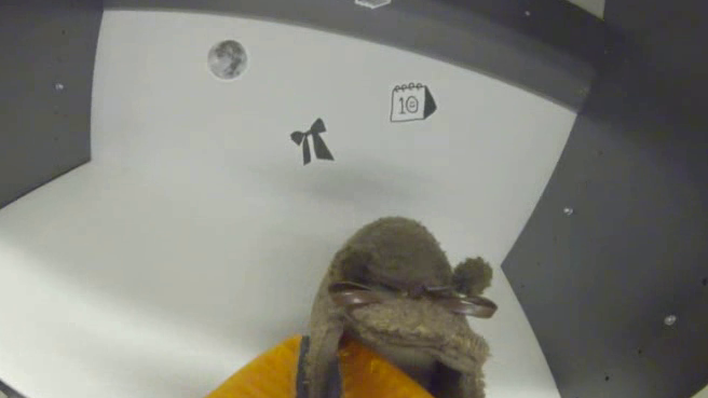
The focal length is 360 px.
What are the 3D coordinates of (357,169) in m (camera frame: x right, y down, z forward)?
(0.004, -0.031, 0.324)

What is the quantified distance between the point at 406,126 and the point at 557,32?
0.609 feet

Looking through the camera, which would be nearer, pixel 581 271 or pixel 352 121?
pixel 581 271

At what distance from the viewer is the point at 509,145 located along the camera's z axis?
301 mm

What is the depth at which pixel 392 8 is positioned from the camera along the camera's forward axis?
0.250 metres

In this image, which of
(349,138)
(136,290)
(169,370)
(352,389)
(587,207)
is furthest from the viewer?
(349,138)

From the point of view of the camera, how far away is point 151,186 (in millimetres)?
328

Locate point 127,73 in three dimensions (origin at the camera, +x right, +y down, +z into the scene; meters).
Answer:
(-0.225, -0.147, 0.275)

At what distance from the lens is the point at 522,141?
29.8cm

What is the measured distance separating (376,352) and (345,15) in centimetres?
27.7

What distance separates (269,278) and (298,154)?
0.134 metres

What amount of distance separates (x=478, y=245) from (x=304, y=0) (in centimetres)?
32.0

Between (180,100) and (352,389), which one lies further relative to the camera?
(180,100)

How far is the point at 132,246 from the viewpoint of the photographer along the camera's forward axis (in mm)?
234

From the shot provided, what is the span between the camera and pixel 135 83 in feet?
0.923

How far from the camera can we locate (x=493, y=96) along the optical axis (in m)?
0.281

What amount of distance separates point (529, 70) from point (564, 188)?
0.412 ft

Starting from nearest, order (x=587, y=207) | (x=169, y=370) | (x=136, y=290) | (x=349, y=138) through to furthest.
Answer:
1. (x=169, y=370)
2. (x=136, y=290)
3. (x=587, y=207)
4. (x=349, y=138)

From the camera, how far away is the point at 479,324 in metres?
0.268

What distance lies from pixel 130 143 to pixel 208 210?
128 mm

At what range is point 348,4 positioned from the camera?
25.0 centimetres

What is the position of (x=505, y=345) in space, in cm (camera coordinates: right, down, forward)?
(13.0, 13.6, 24.5)

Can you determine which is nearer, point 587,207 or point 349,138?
point 587,207
